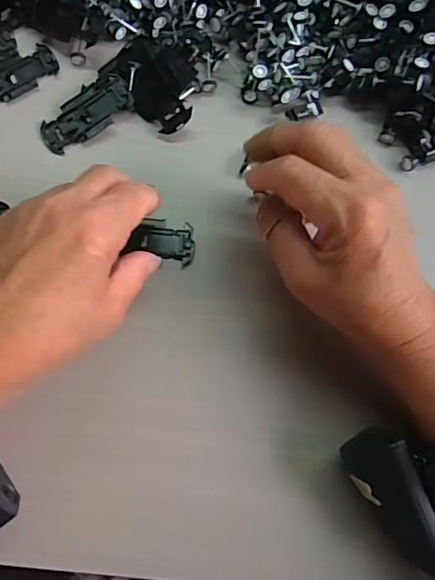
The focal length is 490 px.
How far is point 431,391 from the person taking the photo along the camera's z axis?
270mm

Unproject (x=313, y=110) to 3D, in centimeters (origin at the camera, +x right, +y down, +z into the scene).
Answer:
(6.4, -12.3, 34.3)

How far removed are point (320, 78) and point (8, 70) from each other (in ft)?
0.70

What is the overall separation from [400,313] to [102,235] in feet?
0.50

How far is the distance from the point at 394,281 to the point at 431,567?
16.6cm

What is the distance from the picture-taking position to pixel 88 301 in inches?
8.60

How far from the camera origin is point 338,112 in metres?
0.35

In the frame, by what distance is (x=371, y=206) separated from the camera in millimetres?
238

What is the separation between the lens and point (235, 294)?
1.100 feet

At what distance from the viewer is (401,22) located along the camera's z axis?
0.34m

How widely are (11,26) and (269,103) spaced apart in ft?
0.62

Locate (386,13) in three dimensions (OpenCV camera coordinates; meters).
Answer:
(0.109, -0.183, 0.337)

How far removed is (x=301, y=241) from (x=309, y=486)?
0.502 feet

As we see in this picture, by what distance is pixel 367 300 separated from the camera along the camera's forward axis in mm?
254

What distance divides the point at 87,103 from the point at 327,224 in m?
0.18

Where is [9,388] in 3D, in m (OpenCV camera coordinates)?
(-0.091, 0.043, 0.202)

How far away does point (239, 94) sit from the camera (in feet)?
1.14

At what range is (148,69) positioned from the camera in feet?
1.03
